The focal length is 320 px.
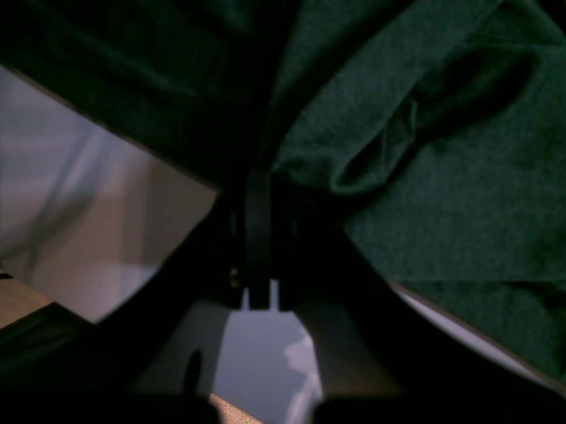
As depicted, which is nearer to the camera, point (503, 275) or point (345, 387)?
point (345, 387)

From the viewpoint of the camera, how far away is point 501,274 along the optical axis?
0.533 ft

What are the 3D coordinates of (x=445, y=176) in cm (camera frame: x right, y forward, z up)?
(7.6, 15.4, 1.7)

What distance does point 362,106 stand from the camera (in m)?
0.146

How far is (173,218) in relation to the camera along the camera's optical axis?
0.593ft

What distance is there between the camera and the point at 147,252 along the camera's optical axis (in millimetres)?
182

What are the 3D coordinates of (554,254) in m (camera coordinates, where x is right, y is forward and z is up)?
(0.132, 0.162, -0.021)

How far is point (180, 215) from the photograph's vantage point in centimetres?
18.1

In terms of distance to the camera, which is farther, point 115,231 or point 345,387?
point 115,231

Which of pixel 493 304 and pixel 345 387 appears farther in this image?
pixel 493 304

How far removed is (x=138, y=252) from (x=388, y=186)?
0.458 ft

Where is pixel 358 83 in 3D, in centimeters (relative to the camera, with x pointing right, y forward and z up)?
(3.3, 14.5, 5.7)

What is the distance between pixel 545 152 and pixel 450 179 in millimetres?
49

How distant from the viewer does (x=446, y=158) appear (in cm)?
15.3

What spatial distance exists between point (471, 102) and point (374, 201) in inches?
2.70

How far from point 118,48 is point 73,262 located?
0.399ft

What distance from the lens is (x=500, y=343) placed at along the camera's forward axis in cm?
17.1

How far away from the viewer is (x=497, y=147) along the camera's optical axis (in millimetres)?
157

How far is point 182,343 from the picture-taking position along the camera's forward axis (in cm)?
6.1

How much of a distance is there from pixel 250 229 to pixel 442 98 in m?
0.125

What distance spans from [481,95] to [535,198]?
56 millimetres
